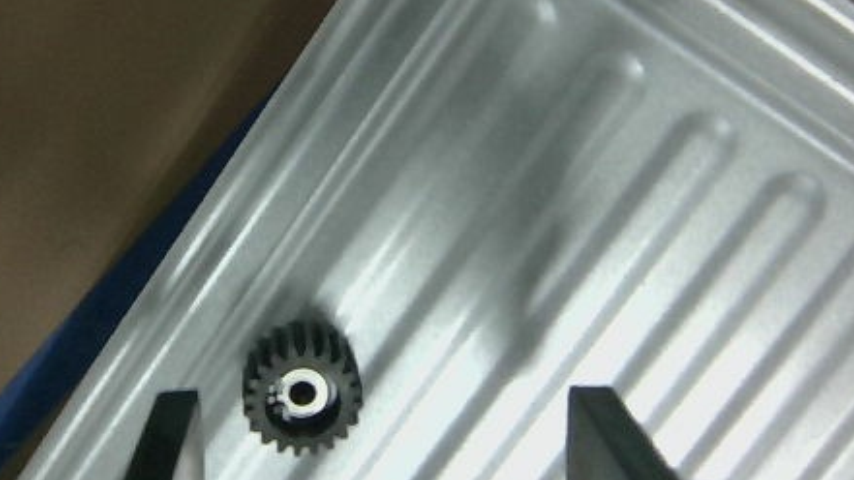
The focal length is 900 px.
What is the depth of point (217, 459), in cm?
17.3
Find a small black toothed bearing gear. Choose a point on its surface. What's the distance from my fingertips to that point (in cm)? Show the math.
Where the fingertips would meet: pixel (381, 432), depth ≈ 16.0 cm
Small black toothed bearing gear: pixel (301, 374), depth ≈ 16.0 cm
Ahead = object depth − fingertip depth = 16.0 − 16.0 = 0.0 cm
Right of the fingertips ≈ -1.4 cm
Down from the fingertips ≈ -1.0 cm
Total distance = √(ahead² + right² + down²) = √(0.0² + (-1.4)² + (-1.0)²) = 1.7 cm
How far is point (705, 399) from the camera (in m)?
0.169
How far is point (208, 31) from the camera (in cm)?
16.6
